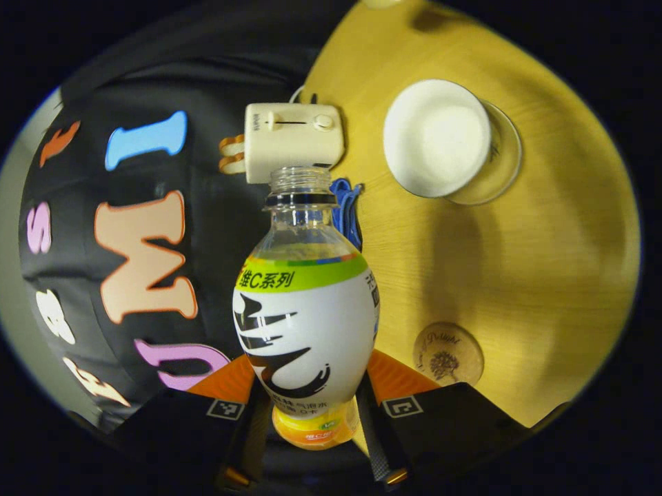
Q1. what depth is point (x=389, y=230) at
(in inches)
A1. Somewhere near 11.2 in.

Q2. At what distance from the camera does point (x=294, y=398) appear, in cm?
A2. 7.5 cm.

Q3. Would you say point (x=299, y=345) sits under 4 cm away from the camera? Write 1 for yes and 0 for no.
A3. 0

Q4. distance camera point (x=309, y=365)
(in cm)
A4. Looks like 6.8 cm.

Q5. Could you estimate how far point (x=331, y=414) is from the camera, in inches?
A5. Maybe 3.4 in.

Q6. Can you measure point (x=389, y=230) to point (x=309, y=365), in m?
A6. They're about 0.245 m apart.

